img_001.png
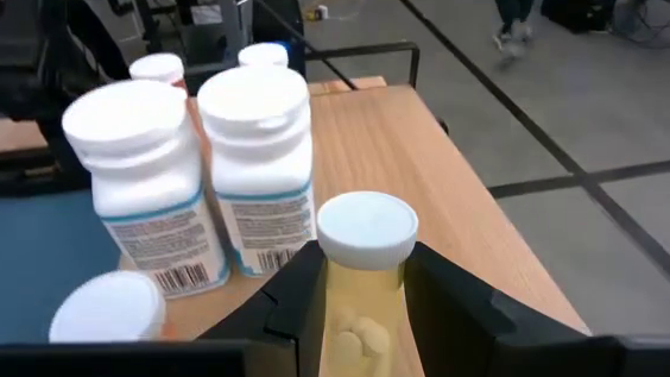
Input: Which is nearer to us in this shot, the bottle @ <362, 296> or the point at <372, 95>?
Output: the bottle @ <362, 296>
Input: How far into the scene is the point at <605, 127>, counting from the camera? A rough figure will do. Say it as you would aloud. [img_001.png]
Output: one hundred eighty-nine centimetres
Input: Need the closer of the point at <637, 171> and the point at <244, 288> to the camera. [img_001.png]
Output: the point at <244, 288>
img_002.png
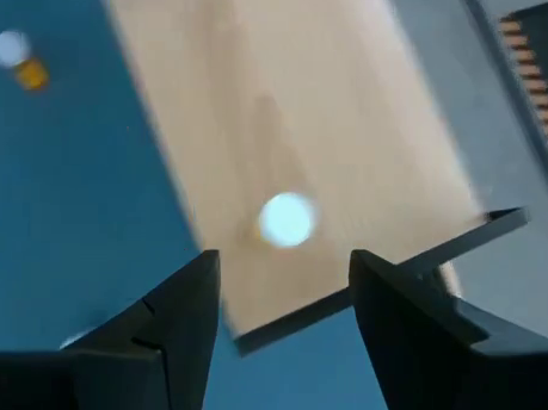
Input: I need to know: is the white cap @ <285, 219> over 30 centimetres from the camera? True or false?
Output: false
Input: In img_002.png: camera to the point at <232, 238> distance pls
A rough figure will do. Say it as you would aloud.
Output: twenty-five centimetres
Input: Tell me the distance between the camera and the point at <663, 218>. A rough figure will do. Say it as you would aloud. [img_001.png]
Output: one hundred forty-four centimetres
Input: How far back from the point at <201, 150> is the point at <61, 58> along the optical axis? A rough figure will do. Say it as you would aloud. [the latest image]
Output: thirteen centimetres
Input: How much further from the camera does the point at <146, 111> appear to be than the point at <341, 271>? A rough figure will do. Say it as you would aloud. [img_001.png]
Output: three centimetres
